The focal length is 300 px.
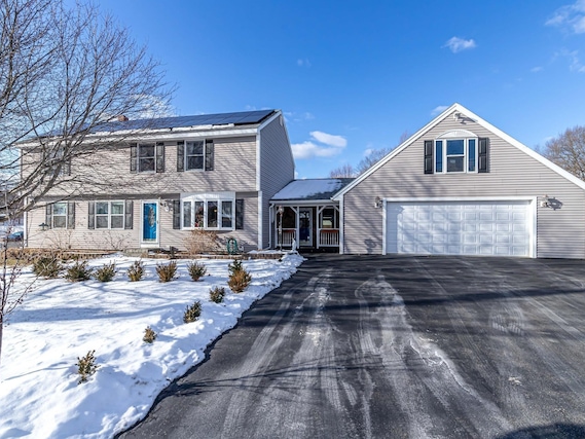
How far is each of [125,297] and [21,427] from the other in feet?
12.7

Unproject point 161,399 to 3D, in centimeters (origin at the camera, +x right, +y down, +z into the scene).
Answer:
(-125, 173, 290)

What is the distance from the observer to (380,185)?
1304 cm

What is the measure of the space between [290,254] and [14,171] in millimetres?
8382

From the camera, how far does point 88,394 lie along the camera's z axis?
2779 mm

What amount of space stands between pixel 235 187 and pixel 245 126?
103 inches

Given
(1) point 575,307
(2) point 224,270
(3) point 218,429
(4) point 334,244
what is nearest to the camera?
(3) point 218,429

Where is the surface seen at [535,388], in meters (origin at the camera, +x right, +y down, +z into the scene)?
(2.43, 1.69, 2.96)

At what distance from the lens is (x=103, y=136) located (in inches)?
318

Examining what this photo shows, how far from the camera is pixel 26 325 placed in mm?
4777

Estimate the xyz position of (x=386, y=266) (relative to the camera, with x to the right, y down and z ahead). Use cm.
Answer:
(310, 157, 986)

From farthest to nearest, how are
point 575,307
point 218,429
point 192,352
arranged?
point 575,307 > point 192,352 > point 218,429

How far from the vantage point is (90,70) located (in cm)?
717

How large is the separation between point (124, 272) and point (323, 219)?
9318mm

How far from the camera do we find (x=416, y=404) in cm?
273

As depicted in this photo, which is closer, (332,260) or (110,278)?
(110,278)

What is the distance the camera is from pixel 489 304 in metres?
5.61

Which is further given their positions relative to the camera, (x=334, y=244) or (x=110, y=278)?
(x=334, y=244)

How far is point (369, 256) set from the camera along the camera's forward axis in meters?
12.3

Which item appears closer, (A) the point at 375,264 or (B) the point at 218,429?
(B) the point at 218,429

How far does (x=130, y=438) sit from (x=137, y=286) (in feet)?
16.8

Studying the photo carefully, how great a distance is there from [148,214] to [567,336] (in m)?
14.8

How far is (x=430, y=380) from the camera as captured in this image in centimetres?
312
